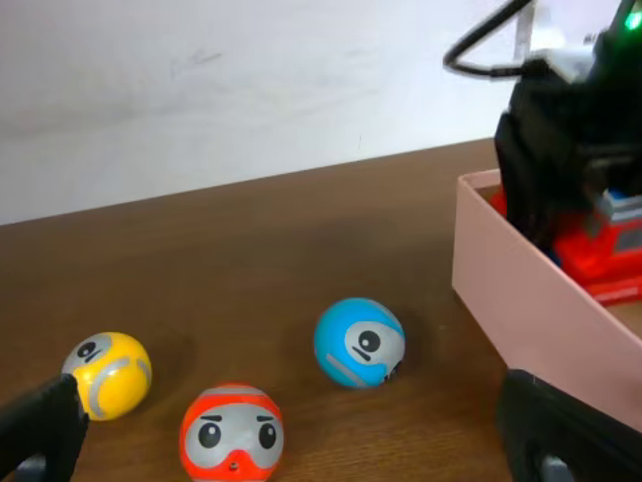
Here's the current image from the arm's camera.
(1) If this photo were rotated a quarter turn anticlockwise, which part would the box located at x=623, y=355 end up in, top or bottom?
Solution: Top.
(2) Does the part of the box located at x=623, y=355 lie within pixel columns 0 to width / 2?
Solution: No.
